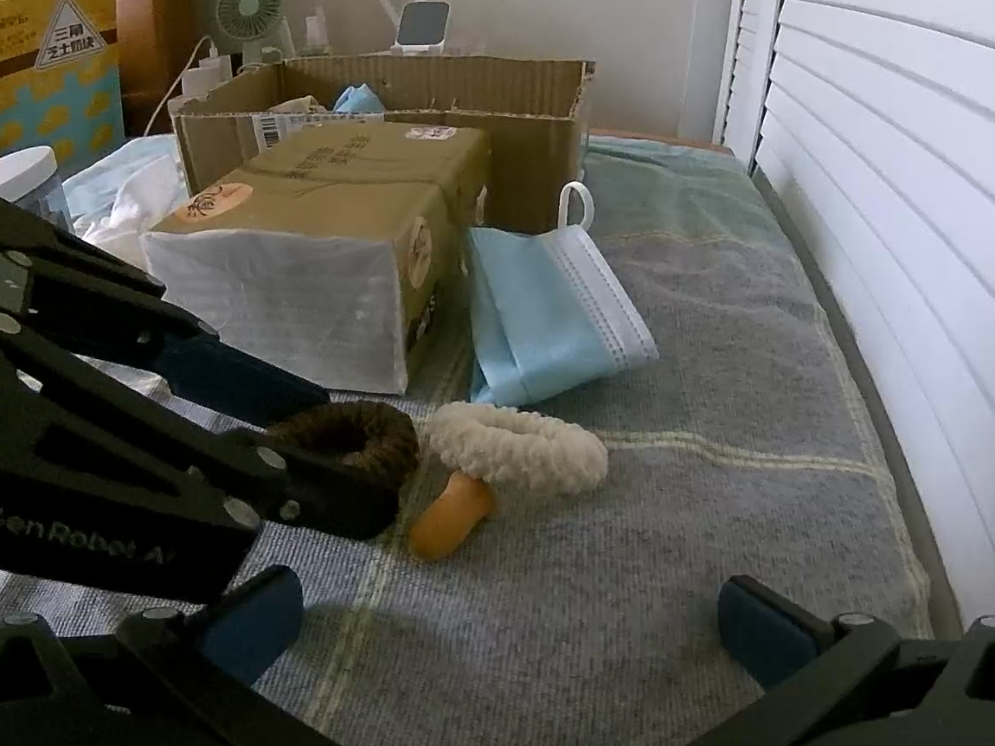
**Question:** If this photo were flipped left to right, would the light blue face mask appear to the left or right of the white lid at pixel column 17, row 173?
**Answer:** left

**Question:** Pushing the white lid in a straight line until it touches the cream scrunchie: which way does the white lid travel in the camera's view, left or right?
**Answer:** right

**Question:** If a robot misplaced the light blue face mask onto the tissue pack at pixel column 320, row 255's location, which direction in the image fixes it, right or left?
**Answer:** right

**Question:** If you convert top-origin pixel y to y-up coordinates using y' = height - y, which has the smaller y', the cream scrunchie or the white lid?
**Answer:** the cream scrunchie

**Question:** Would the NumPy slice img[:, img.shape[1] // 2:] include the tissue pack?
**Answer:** no

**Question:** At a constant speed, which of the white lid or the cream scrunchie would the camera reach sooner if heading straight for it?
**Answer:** the cream scrunchie

